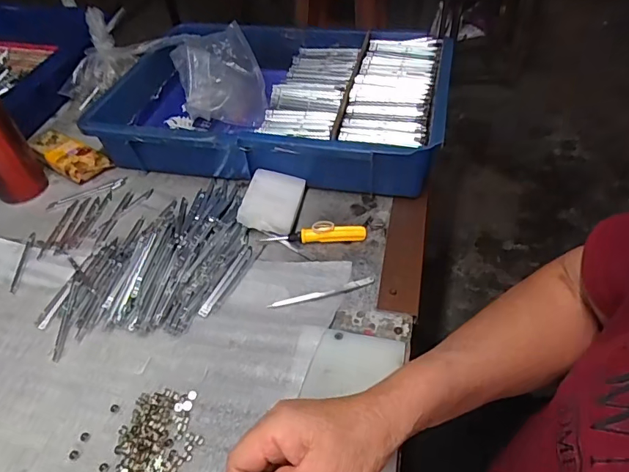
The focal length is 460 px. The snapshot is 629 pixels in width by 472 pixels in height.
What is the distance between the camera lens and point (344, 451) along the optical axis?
258 mm

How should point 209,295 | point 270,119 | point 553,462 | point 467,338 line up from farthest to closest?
point 270,119
point 209,295
point 467,338
point 553,462

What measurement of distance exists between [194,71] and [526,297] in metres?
0.466

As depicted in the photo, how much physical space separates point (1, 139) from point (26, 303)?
19.4 centimetres

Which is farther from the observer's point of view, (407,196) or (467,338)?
(407,196)

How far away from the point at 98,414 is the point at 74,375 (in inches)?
1.86

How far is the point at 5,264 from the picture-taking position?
493 millimetres

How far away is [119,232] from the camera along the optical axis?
1.702ft

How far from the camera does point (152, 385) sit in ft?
1.287

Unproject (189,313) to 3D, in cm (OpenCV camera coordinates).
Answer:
(-11.9, 7.3, 43.5)

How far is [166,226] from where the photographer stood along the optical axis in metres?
0.490

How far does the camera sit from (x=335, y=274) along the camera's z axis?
46.2cm

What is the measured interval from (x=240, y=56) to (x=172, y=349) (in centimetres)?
42.1

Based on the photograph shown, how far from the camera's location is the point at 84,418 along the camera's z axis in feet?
1.234

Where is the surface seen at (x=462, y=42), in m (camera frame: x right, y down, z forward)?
(0.602, -0.788, 1.869)

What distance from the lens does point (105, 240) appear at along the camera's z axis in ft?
1.678

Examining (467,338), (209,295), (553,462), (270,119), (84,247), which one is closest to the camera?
(553,462)

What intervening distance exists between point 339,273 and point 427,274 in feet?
2.587

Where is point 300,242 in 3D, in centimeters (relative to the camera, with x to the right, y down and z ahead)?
(-1.4, 0.7, 48.9)

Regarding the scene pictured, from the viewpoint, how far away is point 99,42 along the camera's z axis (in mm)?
660

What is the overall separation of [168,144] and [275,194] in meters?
0.136

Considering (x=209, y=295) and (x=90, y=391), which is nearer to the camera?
(x=90, y=391)
